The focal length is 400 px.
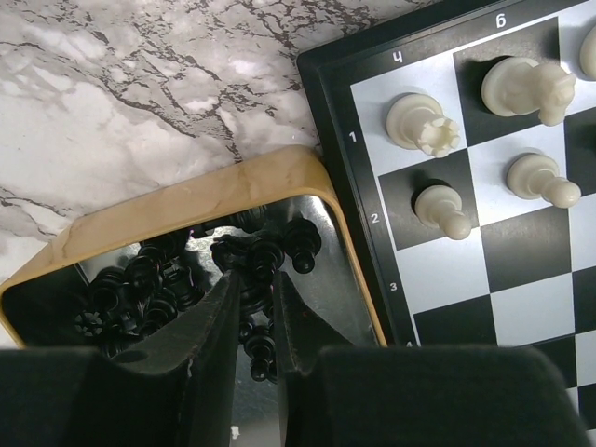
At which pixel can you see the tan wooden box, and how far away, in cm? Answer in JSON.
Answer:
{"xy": [184, 200], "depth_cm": 13.3}

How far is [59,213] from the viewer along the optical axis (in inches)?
6.39

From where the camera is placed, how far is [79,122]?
0.148 metres

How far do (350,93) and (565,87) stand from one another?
0.058 metres

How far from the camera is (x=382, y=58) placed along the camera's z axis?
0.128 meters

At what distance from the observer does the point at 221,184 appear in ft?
0.446

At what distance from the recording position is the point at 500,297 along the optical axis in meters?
0.167

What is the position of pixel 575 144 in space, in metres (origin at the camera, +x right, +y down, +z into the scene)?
(0.094, -0.027, 0.142)

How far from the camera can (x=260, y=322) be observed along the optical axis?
0.612 ft

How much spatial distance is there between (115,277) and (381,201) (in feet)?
0.364

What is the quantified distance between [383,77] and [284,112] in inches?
1.49

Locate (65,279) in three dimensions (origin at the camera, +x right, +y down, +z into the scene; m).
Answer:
(-0.095, 0.023, 0.158)

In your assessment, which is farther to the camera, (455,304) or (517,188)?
(455,304)

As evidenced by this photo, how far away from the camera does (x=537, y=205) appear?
151mm

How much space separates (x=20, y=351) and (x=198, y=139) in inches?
5.03

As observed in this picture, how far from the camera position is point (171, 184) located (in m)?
0.159

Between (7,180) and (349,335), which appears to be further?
(349,335)

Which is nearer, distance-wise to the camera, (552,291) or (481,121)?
(481,121)
